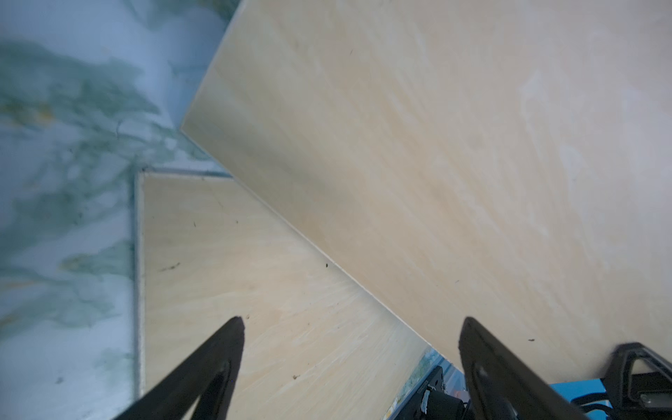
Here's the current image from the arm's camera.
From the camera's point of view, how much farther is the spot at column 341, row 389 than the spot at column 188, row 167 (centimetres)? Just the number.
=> 9.7
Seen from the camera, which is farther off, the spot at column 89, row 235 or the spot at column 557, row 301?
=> spot at column 557, row 301
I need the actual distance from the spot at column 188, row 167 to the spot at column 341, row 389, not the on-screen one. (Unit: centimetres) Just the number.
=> 27.3
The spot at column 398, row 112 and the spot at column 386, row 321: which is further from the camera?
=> spot at column 386, row 321
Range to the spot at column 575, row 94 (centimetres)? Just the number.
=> 11.2
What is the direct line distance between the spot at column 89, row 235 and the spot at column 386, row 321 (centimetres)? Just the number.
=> 35.0
